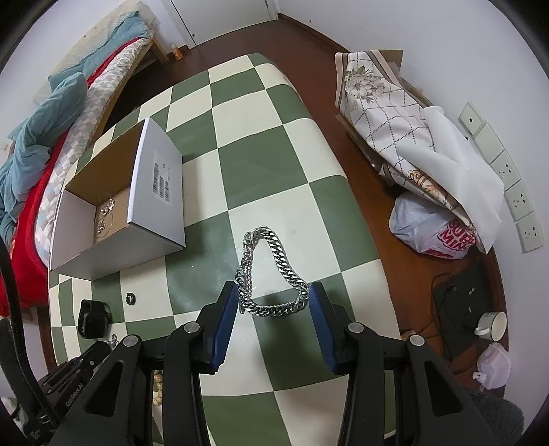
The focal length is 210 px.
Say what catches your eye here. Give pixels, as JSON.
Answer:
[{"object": "heavy curb chain", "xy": [271, 271]}]

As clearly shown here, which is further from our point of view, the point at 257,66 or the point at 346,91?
the point at 346,91

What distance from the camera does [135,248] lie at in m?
0.157

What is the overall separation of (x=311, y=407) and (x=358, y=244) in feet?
0.462

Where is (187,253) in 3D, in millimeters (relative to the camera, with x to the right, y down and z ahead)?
(-80, 19, 186)

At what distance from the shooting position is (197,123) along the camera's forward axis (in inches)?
9.47

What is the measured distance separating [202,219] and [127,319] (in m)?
0.146

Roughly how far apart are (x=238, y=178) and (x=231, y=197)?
0.020 metres

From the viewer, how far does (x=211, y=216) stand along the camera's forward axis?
7.55 inches

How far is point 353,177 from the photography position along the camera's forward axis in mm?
654

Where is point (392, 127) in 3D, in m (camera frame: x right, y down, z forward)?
(0.306, -0.271, 0.429)

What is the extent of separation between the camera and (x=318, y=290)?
0.343 feet

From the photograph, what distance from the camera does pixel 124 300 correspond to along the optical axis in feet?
0.616

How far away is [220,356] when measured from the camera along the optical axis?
6.9cm

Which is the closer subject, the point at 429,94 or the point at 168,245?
the point at 168,245

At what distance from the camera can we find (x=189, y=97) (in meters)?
0.269

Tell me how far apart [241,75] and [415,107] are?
0.550 metres

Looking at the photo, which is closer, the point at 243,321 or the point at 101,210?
the point at 243,321
